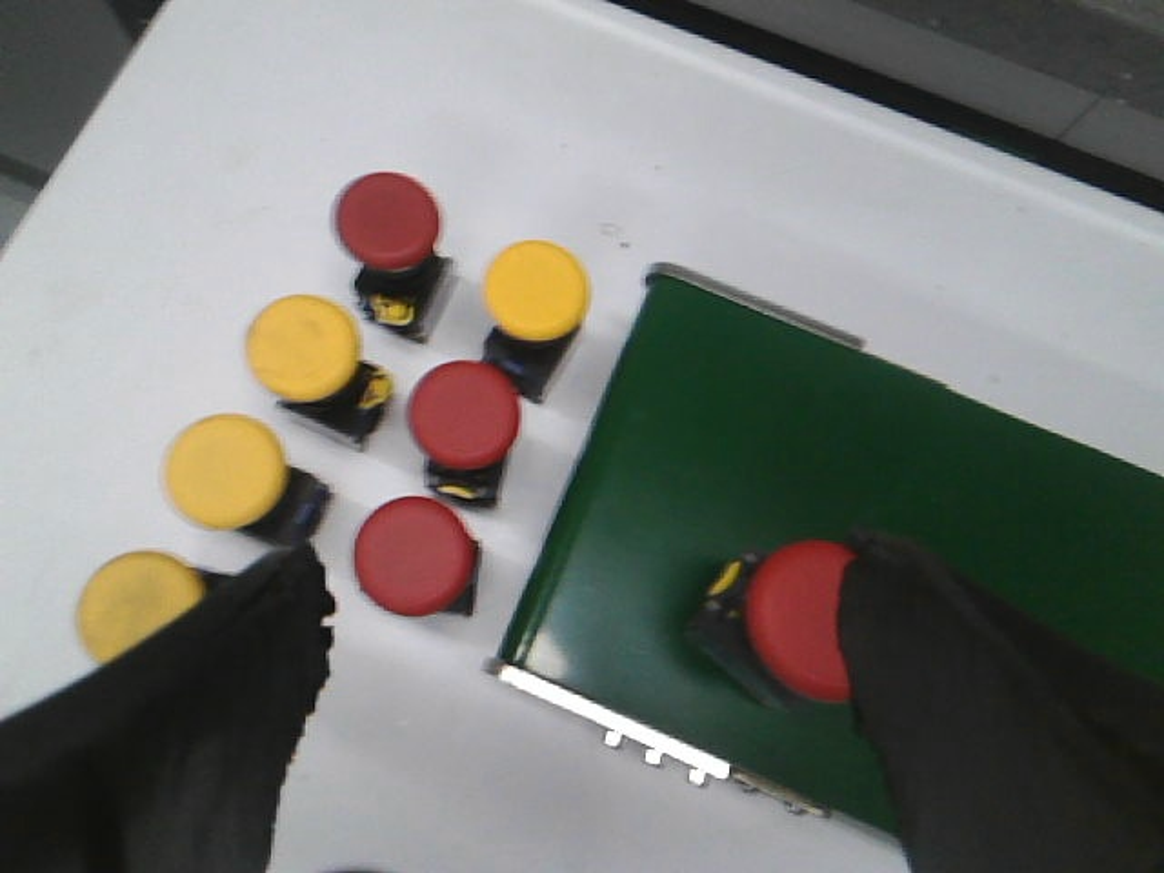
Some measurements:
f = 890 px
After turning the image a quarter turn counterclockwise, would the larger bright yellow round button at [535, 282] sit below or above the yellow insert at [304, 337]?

above

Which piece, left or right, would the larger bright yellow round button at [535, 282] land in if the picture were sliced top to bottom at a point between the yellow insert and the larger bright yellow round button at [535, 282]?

right

